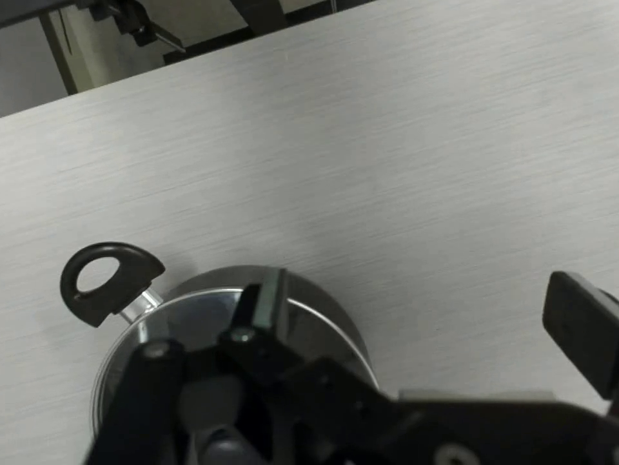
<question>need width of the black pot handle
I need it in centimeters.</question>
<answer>7.8</answer>
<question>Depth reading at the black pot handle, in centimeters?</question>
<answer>38.8</answer>
